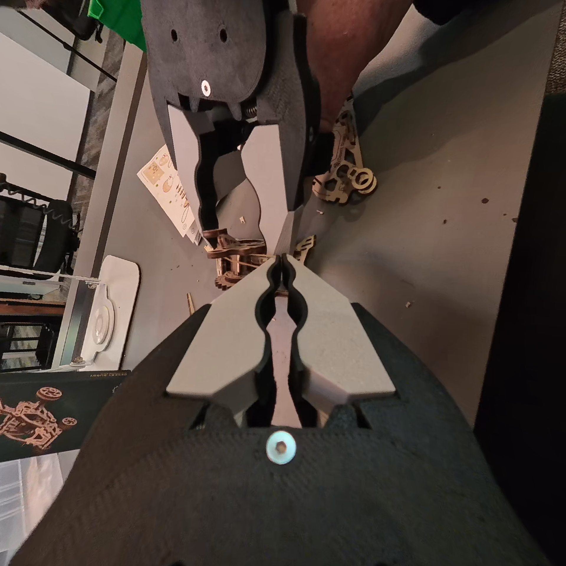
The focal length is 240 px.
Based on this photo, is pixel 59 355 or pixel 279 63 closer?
pixel 279 63

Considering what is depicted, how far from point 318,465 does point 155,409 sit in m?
0.041

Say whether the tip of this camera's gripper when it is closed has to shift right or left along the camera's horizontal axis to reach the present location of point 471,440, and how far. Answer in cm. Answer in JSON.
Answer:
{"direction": "right", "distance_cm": 4.3}

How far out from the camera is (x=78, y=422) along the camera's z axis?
28.1cm

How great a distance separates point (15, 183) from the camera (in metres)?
3.028

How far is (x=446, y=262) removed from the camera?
12.9 cm

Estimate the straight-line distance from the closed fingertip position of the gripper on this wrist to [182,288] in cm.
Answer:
17.6

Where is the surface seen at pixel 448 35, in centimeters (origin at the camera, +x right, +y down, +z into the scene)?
(10.1, -15.1, 14.5)

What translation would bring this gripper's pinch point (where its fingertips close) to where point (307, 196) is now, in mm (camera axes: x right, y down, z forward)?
(16, -43, 10)

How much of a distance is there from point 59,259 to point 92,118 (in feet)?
11.049

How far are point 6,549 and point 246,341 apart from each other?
0.547 metres

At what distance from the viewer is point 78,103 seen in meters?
3.481

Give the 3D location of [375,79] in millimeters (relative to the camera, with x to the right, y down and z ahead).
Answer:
(66, -146, 169)

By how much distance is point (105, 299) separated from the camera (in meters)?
0.401

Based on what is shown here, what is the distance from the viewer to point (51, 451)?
0.272 meters

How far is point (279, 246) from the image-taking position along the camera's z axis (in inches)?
5.87

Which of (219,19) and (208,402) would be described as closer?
(208,402)

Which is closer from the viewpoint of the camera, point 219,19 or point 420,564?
point 420,564

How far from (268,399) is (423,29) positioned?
27.6cm

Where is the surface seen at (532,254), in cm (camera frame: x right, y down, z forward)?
(11.6, -1.3, 11.0)

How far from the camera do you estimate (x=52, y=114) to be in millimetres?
3274

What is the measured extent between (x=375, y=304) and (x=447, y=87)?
136 mm

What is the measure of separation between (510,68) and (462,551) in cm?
19.9

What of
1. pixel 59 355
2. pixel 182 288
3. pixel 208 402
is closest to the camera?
pixel 208 402

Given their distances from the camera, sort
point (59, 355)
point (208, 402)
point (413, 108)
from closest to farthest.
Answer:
point (208, 402), point (413, 108), point (59, 355)

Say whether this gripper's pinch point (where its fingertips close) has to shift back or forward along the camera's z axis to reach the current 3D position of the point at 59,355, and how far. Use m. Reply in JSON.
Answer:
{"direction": "forward", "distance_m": 0.384}

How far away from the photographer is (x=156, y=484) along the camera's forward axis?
0.044 m
